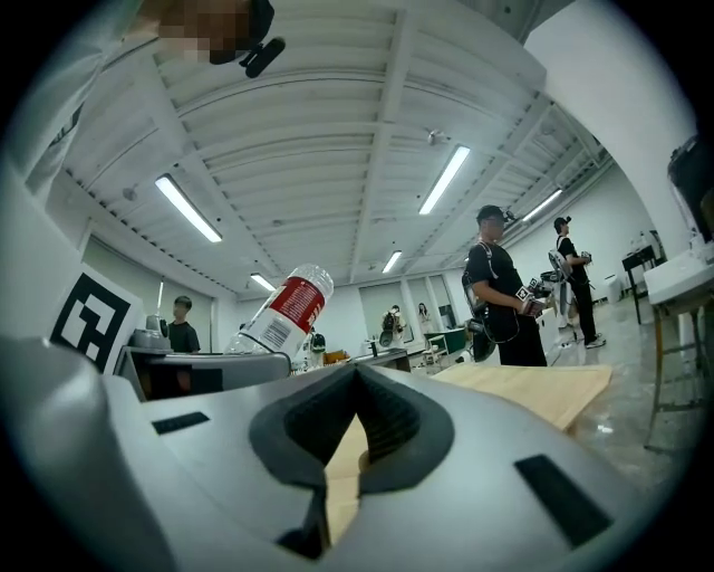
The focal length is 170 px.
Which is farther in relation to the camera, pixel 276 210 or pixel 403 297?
pixel 403 297

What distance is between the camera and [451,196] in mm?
2509

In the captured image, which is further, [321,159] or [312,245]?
[312,245]

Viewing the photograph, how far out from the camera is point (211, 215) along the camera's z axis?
1829 millimetres

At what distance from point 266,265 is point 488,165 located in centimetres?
433.3

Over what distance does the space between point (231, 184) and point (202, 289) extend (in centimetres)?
307.8

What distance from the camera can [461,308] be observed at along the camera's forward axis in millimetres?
4697

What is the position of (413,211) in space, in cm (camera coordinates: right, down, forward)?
(104.4, -130.0, 280.9)

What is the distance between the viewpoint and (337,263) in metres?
4.229

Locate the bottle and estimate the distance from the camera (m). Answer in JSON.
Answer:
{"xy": [285, 307], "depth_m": 0.168}

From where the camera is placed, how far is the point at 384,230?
3251 mm

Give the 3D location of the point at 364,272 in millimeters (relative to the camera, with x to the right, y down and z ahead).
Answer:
(259, -345, 4803)

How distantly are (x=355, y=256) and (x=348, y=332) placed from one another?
222.3 cm

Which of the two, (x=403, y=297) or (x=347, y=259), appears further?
(x=403, y=297)

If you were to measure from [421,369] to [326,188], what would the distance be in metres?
3.767

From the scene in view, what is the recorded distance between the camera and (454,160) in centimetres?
145.6

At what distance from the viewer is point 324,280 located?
21.7 cm

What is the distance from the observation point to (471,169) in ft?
6.412
